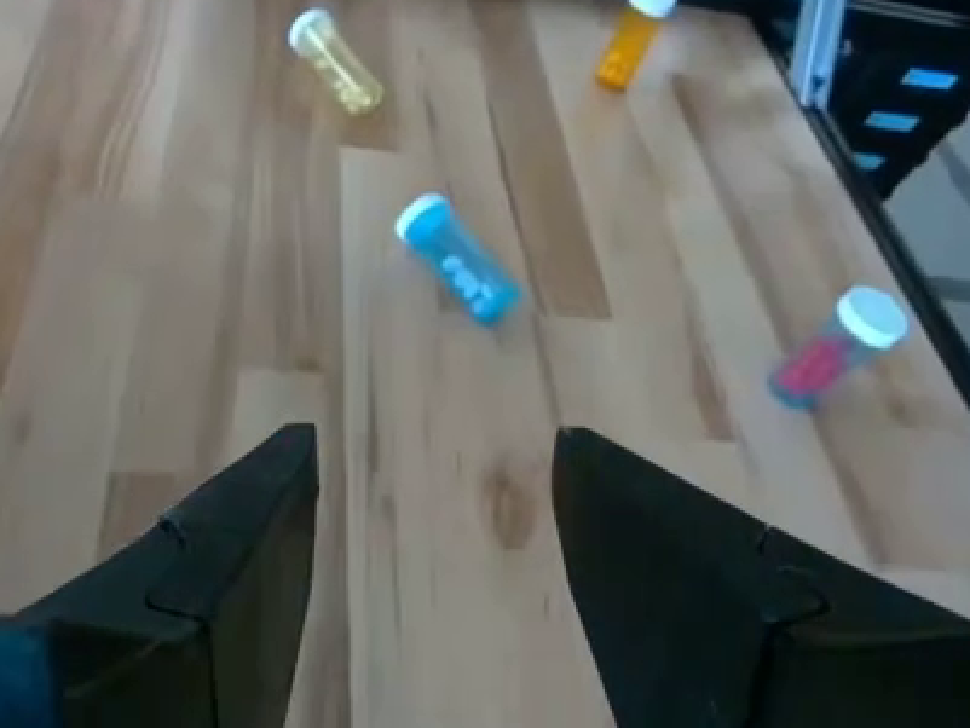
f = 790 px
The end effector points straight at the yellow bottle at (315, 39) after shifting 5 cm to the left and 6 cm up.
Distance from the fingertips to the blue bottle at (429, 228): 27 cm.
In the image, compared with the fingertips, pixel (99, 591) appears lower.
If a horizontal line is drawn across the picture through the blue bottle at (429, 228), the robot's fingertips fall below it.
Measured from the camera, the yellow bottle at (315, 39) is 44 cm away.
